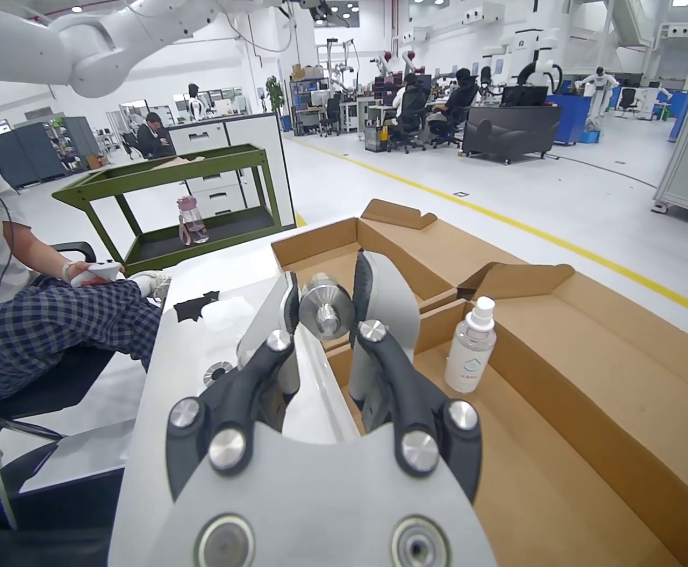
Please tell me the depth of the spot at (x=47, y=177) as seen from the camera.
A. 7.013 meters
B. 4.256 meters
B.

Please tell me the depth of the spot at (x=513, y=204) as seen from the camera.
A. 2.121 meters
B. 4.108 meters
A.

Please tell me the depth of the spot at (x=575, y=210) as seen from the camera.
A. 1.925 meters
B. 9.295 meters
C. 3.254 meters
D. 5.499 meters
A.

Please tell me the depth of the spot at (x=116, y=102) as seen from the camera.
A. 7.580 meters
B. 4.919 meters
B.

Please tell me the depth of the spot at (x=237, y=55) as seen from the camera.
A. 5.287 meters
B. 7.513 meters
A.

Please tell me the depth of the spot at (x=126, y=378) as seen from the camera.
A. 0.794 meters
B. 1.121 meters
B.

